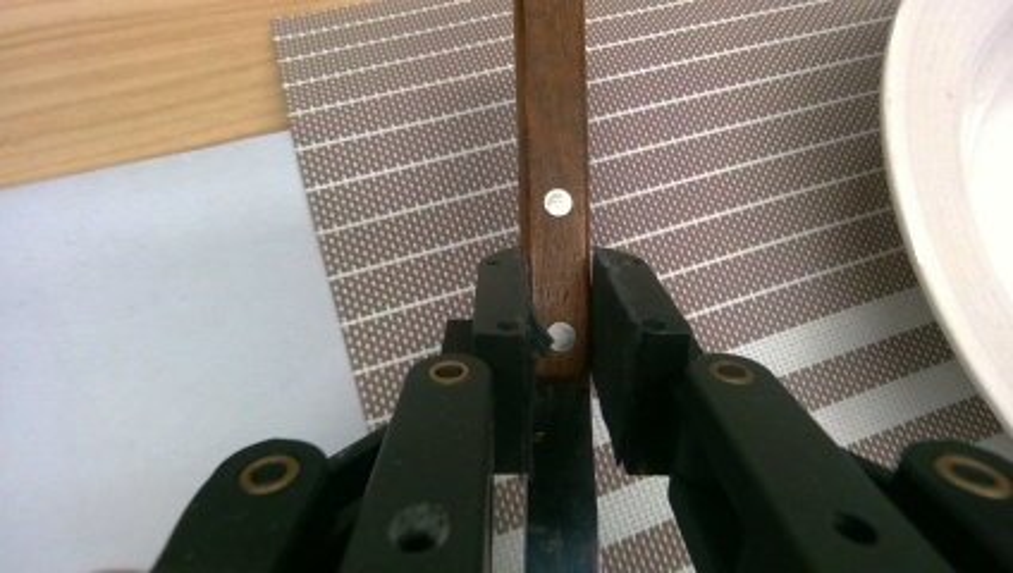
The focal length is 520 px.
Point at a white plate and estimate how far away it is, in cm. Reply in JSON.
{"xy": [947, 79], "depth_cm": 13.7}
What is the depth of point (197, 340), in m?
0.13
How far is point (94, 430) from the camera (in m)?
0.12
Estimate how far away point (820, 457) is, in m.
0.06
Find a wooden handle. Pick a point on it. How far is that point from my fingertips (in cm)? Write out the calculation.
Where the fingertips would meet: at (552, 295), depth: about 11.2 cm
Wooden handle: at (560, 290), depth: about 9.7 cm
Forward = object depth - fingertip depth = 9.7 - 11.2 = -1.5 cm
Right of the fingertips: about 0.0 cm
Down from the fingertips: about -0.1 cm
Total distance = sqrt(forward^2 + right^2 + down^2) = sqrt((-1.5)^2 + 0.0^2 + (-0.1)^2) = 1.5 cm
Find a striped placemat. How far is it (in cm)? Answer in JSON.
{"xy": [739, 196], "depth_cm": 15.5}
